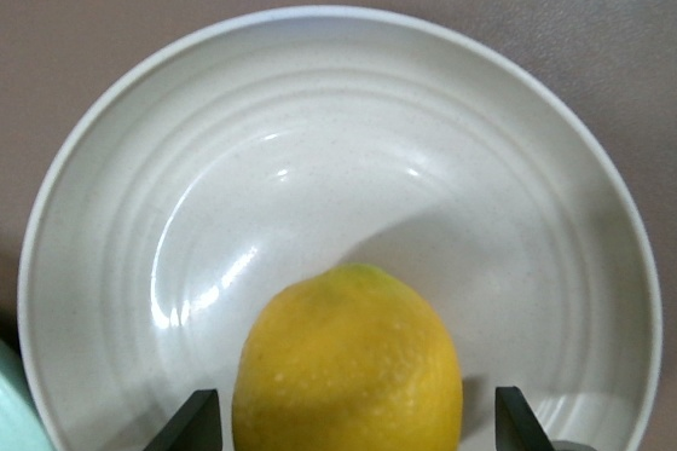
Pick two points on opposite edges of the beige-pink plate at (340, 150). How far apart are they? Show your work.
Real size: about 18.5 cm
Edge pixels: (21, 259), (653, 259)
Apparent size = 653 - 21 = 632 px
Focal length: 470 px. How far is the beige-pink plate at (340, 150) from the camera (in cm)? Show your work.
Distance = focal length * real size / apparent size = 470 * 18.5 / 632 = 13.8 cm
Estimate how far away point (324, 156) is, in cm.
15.0
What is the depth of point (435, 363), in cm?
11.1
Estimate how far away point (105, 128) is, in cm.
13.7
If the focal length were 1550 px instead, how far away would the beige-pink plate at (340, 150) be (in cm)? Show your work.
Distance = focal length * real size / apparent size = 1550 * 18.5 / 632 = 45.4 cm
